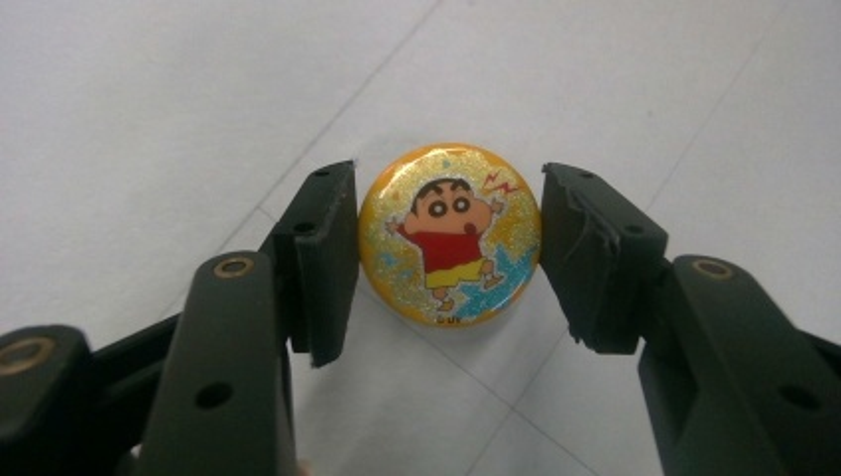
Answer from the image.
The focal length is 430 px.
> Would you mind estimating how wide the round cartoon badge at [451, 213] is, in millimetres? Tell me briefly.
The physical width of the round cartoon badge at [451, 213] comes out to 40 millimetres.
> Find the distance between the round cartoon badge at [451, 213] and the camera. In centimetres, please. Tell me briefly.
Measured from the camera, the round cartoon badge at [451, 213] is 9 centimetres away.
